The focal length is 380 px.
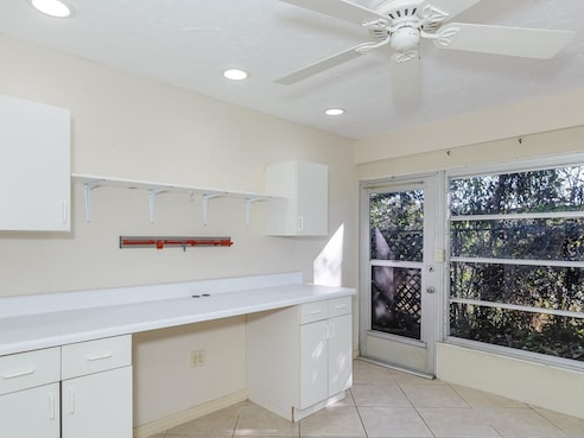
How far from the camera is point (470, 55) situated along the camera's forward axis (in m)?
2.29

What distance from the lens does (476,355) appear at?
343cm

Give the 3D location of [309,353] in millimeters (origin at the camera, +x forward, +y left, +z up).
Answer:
(2838, -124, -990)

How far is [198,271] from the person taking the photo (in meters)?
2.88

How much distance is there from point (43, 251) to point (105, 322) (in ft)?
1.96

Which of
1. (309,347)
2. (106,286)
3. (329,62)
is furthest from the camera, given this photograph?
(309,347)

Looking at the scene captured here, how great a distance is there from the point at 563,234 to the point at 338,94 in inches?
81.4

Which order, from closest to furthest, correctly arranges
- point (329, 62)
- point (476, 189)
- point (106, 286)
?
point (329, 62) < point (106, 286) < point (476, 189)

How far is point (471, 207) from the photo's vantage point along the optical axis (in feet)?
11.7

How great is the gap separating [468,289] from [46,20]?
3.71 metres

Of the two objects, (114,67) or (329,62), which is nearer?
(329,62)

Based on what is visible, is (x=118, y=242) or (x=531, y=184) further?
(x=531, y=184)

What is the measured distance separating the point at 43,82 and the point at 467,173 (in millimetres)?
3371

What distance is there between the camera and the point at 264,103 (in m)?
3.14

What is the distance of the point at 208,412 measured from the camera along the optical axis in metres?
2.92

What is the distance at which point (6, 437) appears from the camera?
157 centimetres

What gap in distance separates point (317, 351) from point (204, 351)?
2.83 ft

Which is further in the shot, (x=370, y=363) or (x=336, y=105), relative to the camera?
(x=370, y=363)

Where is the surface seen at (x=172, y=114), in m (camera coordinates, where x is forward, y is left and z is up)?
(2.75, 0.87, 0.76)

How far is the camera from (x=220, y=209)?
303cm

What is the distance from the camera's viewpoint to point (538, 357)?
3.14m

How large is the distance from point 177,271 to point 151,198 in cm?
57

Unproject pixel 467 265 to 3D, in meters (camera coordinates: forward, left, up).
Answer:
(3.59, -1.62, -0.43)
